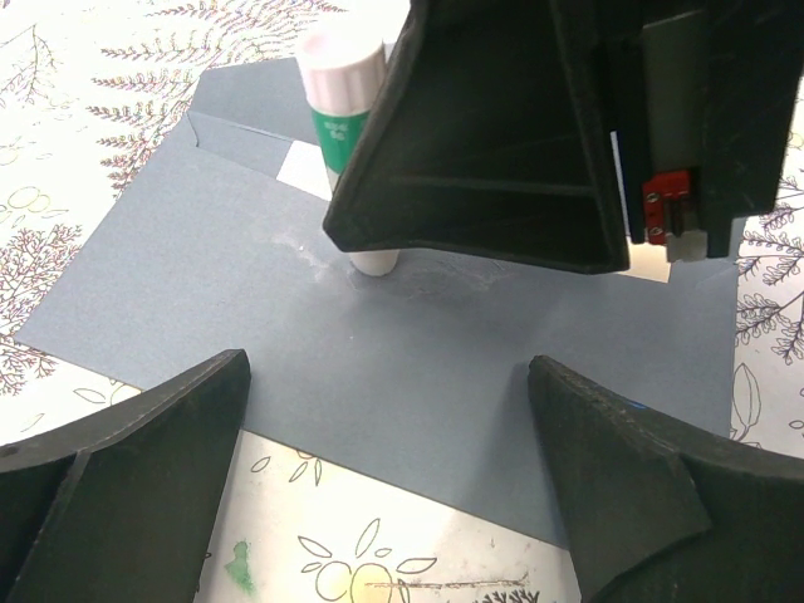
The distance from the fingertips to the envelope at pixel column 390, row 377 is 5 mm.
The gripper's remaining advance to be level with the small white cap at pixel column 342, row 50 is 28 mm.
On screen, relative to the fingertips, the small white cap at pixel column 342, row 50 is higher.
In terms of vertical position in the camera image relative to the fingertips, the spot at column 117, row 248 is further up.
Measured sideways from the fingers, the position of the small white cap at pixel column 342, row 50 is 10 mm to the left.
